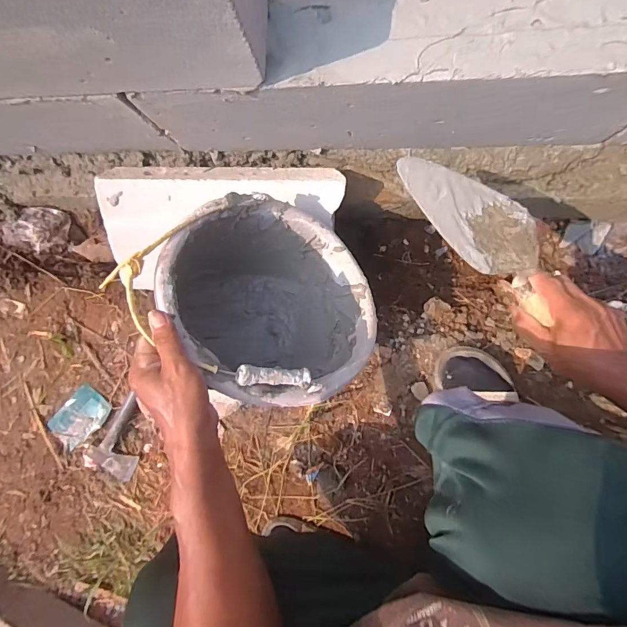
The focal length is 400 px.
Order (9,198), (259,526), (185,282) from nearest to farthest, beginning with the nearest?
(185,282)
(259,526)
(9,198)

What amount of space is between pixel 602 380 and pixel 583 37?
32.1 centimetres

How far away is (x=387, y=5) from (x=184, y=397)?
1.407ft

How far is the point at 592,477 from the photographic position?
0.237 m

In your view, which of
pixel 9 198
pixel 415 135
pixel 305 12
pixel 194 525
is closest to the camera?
pixel 194 525

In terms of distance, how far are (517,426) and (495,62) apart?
1.127 ft

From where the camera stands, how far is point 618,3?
376 millimetres

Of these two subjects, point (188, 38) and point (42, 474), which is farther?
point (42, 474)

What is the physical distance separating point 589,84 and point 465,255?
206 mm

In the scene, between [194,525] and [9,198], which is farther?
[9,198]

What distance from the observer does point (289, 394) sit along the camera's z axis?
0.420 metres

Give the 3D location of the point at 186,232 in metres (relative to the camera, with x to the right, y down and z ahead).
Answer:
(-0.140, -0.089, 0.421)

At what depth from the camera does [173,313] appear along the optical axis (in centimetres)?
38.1

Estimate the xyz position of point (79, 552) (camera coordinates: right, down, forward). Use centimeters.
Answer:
(-44.7, 44.9, 74.9)

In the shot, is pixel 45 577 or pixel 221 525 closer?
pixel 221 525

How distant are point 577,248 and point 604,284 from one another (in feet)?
0.315

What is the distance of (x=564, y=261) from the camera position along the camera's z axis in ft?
2.474

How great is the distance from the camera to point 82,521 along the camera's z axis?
751 millimetres

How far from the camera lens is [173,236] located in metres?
0.409

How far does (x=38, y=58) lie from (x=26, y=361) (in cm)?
58.2

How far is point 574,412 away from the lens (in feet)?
2.019

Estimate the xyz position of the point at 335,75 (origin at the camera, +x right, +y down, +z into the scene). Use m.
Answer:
(0.021, -0.249, 0.406)

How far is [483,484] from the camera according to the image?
0.253 m
